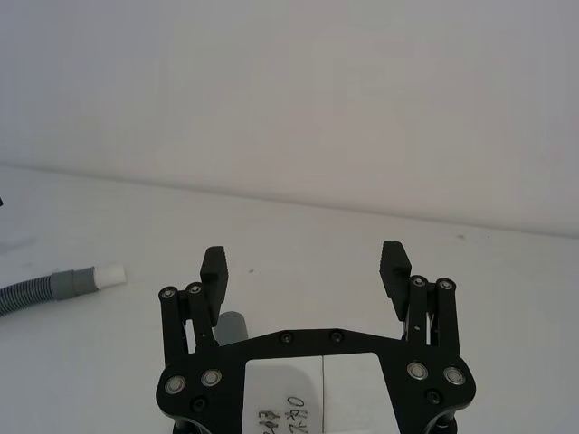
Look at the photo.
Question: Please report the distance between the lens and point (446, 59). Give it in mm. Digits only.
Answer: 377

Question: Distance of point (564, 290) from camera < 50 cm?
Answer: yes

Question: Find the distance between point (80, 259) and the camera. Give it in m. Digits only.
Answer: 0.38

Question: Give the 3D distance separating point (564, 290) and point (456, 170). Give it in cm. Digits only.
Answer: 18

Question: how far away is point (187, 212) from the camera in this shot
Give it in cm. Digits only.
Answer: 47

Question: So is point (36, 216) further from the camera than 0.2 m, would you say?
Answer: yes

